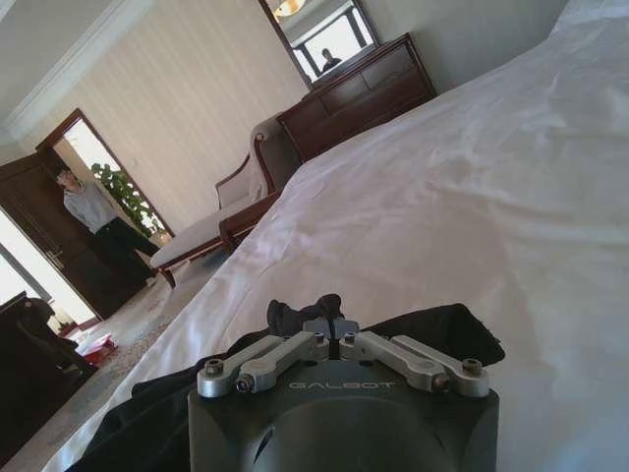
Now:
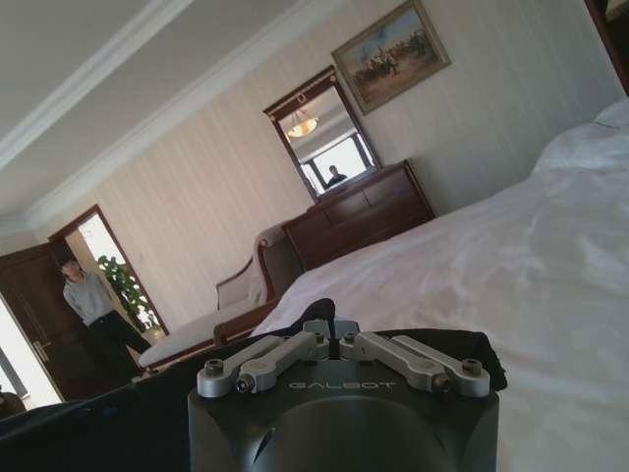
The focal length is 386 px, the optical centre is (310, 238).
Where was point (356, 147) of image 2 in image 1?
[350, 26]
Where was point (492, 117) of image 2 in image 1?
out of view
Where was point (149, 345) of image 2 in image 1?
[158, 248]
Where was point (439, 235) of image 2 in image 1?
[447, 108]
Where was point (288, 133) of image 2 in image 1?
[275, 12]
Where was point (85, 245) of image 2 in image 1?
[75, 153]
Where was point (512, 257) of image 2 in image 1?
[530, 118]
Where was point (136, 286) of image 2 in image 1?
[135, 193]
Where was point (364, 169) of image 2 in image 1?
[360, 49]
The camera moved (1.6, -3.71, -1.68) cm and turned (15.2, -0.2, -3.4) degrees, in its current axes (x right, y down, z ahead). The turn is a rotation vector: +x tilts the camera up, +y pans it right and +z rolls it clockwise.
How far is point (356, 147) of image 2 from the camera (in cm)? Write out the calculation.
Match in image 1: (350, 26)
Lens distortion: small
Without the rotation = (350, 26) rotated by (-15.2, 0.2, 3.4) degrees = (356, 147)
Parallax in x = 356 - 356 = 0 px, too small to triangulate
Depth ~ 339.6 cm
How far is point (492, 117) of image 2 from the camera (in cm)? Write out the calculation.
Match in image 1: out of view, so can't triangulate
Depth ~ 307.3 cm
